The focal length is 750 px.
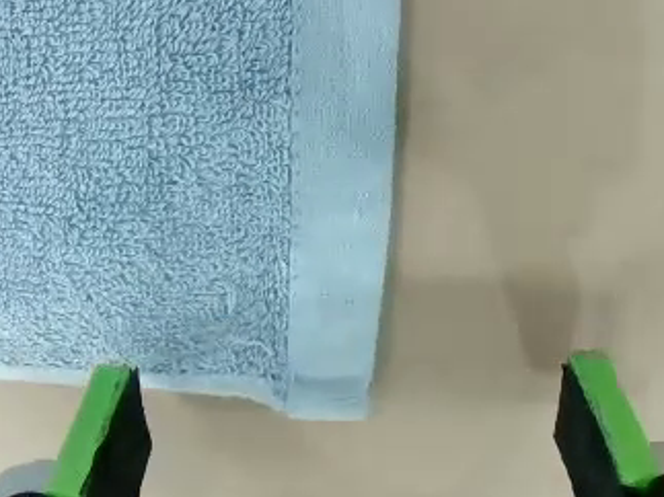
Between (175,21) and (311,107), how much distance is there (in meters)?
0.029

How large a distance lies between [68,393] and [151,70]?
3.21 inches

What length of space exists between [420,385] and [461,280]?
0.027 meters

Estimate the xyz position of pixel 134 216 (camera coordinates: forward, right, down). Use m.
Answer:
(0.142, -0.039, -0.006)

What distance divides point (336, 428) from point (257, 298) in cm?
3.8

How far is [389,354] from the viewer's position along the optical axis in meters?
0.155

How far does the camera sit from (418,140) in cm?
13.2

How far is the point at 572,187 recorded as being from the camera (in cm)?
13.4

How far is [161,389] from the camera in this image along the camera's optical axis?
0.163m

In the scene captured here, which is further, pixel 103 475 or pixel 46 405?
pixel 46 405

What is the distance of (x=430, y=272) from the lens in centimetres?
14.5

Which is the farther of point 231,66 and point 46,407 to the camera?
point 46,407

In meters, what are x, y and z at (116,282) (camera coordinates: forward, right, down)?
(0.150, -0.044, 0.007)

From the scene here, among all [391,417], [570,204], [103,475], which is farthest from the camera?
[391,417]

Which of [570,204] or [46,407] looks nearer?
[570,204]

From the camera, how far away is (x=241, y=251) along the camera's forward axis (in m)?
0.144

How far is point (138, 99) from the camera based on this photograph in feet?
0.430

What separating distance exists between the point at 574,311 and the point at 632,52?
5.4 cm

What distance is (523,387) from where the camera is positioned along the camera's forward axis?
157mm

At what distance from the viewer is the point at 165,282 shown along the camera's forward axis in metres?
0.149

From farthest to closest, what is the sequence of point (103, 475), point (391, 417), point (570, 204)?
point (391, 417) > point (570, 204) > point (103, 475)

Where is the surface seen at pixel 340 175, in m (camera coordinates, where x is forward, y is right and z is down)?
(0.136, 0.001, -0.013)

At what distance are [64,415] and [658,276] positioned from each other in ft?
0.452
